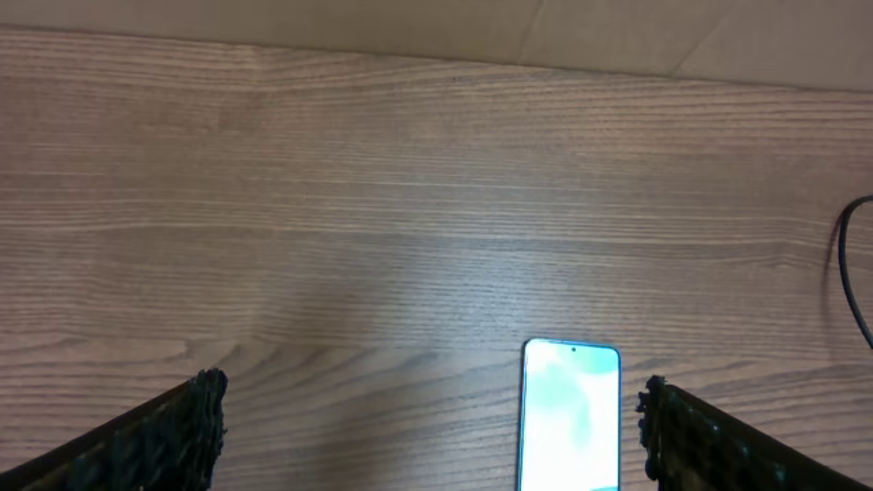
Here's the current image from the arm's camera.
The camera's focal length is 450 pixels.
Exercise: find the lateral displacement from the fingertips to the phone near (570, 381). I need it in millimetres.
101 right
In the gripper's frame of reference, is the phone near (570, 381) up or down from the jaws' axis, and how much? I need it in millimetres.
168 down
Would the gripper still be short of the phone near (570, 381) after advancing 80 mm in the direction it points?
Yes
